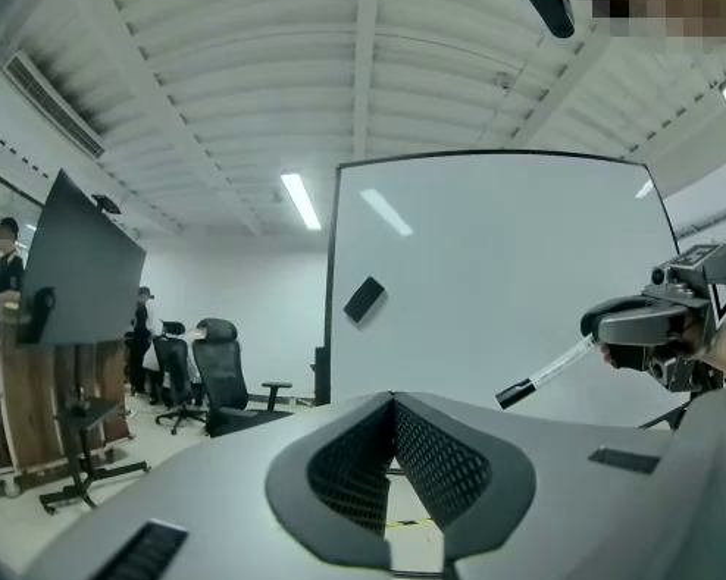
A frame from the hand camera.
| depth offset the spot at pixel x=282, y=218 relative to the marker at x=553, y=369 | 348 cm. |
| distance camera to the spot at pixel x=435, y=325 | 52 cm. |
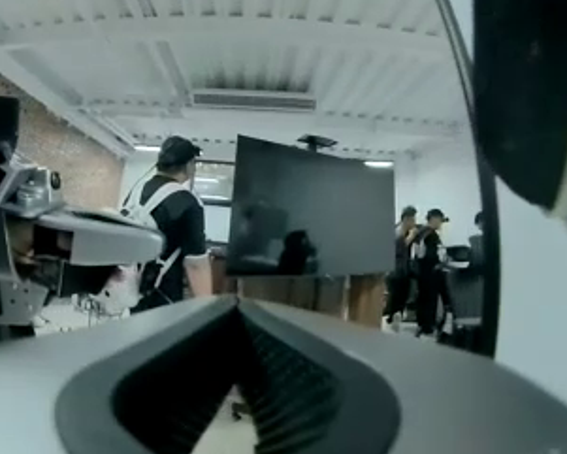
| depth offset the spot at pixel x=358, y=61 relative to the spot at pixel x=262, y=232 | 111 cm. |
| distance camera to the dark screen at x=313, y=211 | 164 cm. |
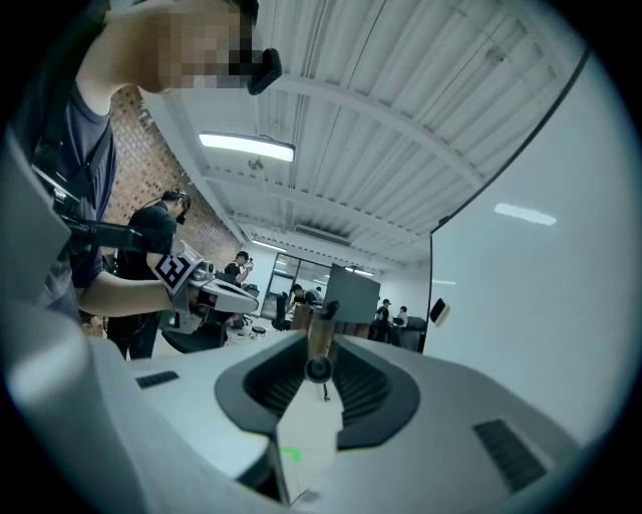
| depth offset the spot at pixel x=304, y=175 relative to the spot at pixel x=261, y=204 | -108 cm. |
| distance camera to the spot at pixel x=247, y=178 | 244 cm. |
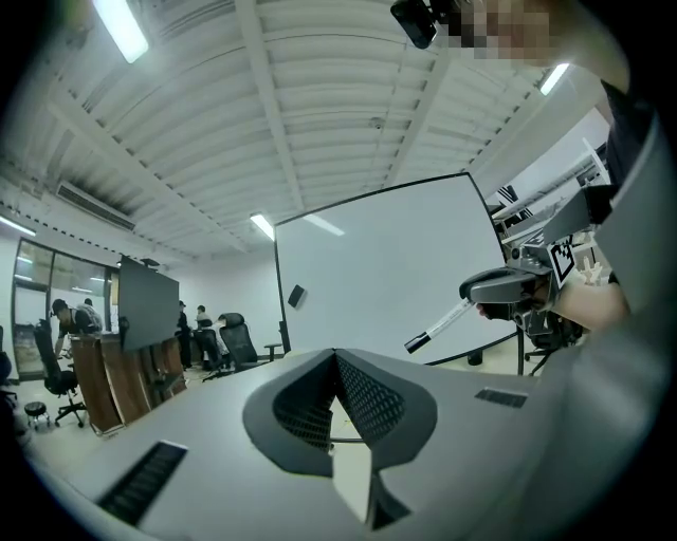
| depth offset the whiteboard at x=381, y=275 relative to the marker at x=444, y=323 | 54 cm. |
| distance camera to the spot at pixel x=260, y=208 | 263 cm. |
